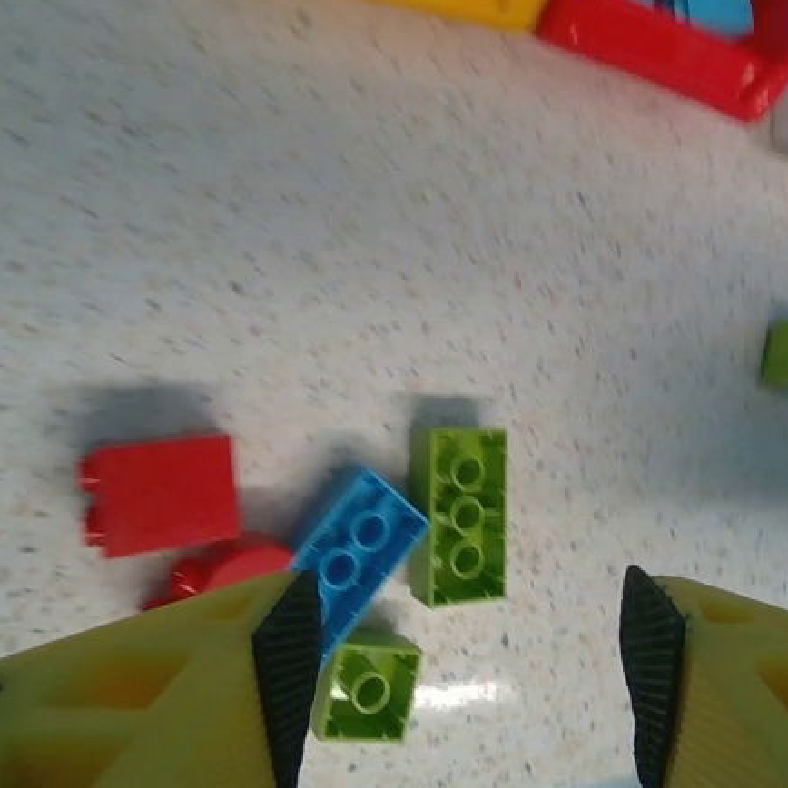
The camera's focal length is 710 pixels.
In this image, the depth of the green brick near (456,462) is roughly 0.259 m.
